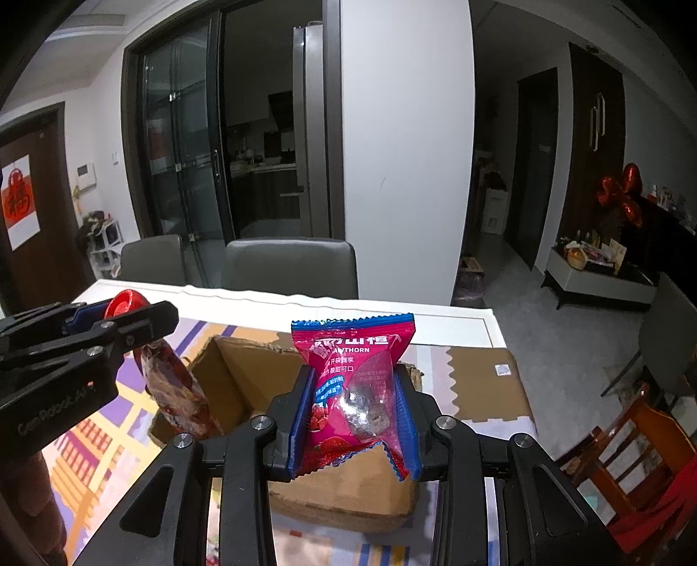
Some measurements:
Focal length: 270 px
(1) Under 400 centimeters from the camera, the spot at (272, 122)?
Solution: Yes
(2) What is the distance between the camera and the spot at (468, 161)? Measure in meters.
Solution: I'd estimate 1.028 meters.
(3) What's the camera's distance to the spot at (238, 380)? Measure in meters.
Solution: I'd say 0.308 meters.
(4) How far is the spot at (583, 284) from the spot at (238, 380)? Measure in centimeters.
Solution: They're about 232.5 centimeters apart.
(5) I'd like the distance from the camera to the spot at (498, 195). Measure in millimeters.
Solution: Roughly 2798 millimeters from the viewpoint.
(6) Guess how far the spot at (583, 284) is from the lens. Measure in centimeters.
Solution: 153.0 centimeters or so.
